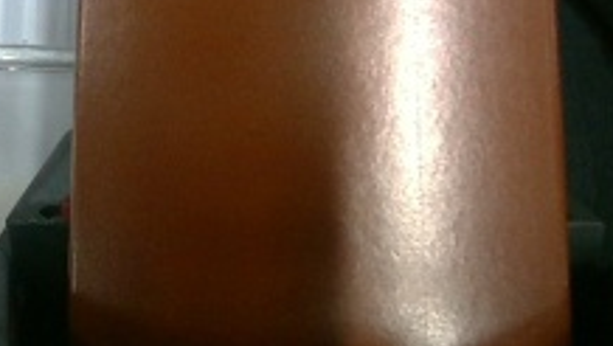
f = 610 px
Question: Tell me the distance between the camera and pixel <459, 80>. Answer in a sentence.
Answer: The z-distance from the camera to pixel <459, 80> is 7.1 centimetres.

Question: Distance of the brown box seen at <313, 88> from the lens? Answer in a sentence.
Answer: The brown box seen at <313, 88> appears at a camera distance of 6.9 centimetres.

Question: How far is the brown box seen at <313, 88> away from pixel <105, 142>? Answer in a sentence.
Answer: distance from the brown box seen at <313, 88> to pixel <105, 142> is roughly 2.4 centimetres

Question: Distance of pixel <456, 85> from camera < 15 centimetres? Reply YES or NO.
Answer: YES

